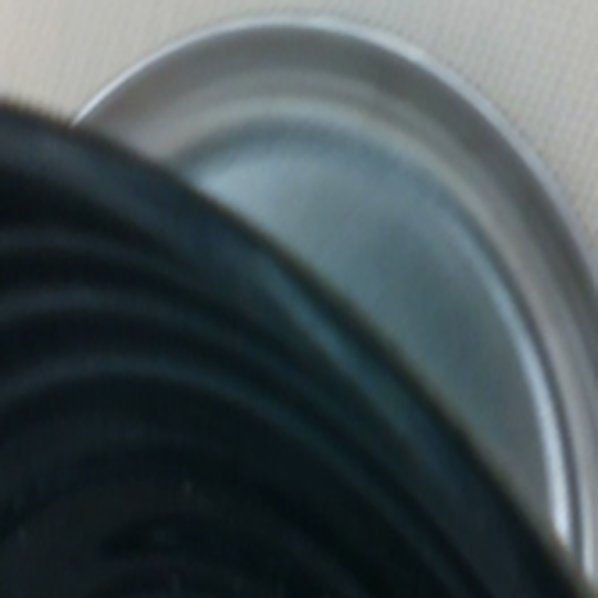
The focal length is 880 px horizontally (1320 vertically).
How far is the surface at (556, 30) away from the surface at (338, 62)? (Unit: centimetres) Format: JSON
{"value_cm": 5}
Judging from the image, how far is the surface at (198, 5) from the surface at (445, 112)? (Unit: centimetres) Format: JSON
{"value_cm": 7}
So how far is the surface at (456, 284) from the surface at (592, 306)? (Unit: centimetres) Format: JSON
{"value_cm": 3}
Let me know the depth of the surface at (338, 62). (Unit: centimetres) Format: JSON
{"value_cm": 22}
